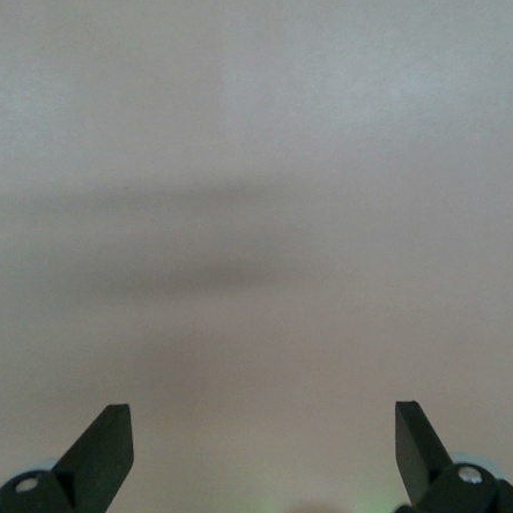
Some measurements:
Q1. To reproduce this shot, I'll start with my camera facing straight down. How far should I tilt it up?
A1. 17 degrees

